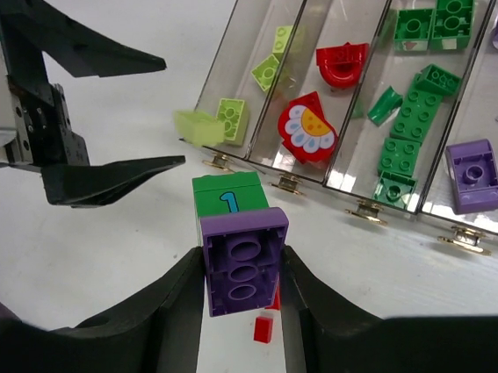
In Hebrew reading order, which of the green brick located at (395, 189) or the red lego located at (264, 325) would be read first?
the green brick
Counting sideways only, which of the green brick located at (395, 189) or the red lego located at (264, 325) sits farther from the left side of the frame?
the green brick
To retreat from the purple lego located at (471, 162), should a gripper at the image's centre head right or left in the picture?
left
